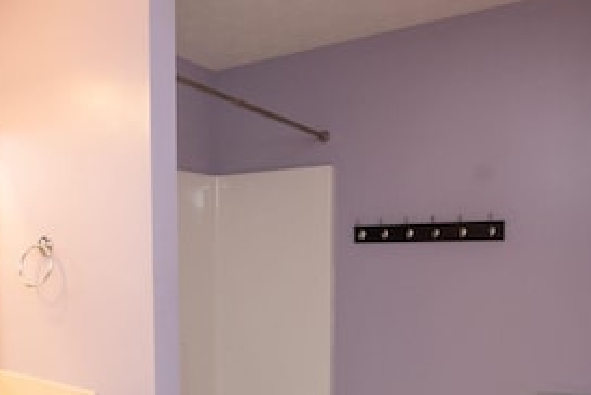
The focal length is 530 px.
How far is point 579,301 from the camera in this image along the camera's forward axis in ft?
8.29

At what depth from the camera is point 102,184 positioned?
5.22 ft

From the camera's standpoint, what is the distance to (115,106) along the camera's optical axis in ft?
5.24

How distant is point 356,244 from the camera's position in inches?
114

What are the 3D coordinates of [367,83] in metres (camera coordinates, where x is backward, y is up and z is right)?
(-2.95, 0.55, 0.31)

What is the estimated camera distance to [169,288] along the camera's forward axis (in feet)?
5.21

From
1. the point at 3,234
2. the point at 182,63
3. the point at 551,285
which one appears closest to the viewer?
the point at 3,234

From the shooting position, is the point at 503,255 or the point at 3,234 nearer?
the point at 3,234

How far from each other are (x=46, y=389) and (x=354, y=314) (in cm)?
170

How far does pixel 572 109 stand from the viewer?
2.61 m

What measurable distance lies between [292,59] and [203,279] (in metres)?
1.33

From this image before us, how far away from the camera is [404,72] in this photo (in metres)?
2.88

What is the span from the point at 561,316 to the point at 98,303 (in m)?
1.99

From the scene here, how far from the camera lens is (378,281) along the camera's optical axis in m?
2.85

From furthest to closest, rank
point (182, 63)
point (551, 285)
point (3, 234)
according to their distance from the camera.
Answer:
point (182, 63) > point (551, 285) > point (3, 234)

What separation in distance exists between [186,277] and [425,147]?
4.51 ft

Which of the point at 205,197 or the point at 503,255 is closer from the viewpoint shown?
the point at 503,255

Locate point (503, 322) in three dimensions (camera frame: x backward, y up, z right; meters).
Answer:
(-2.62, -0.59, 0.90)

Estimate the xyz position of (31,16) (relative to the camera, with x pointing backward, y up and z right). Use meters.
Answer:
(-1.77, 0.62, -0.92)

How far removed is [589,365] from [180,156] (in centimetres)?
214

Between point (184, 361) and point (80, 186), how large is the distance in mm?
1569

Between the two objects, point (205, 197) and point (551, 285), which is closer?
point (551, 285)

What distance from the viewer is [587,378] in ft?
8.14
